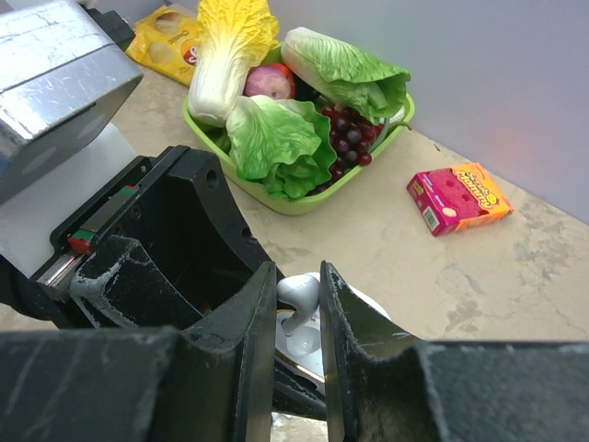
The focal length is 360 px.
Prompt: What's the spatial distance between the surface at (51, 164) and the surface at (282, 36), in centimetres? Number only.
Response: 73.2

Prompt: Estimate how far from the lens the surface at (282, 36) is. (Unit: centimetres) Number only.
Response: 73.3

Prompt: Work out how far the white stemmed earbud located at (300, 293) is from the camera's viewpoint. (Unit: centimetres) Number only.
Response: 12.4

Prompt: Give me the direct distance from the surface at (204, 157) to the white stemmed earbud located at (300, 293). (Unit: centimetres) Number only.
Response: 6.6

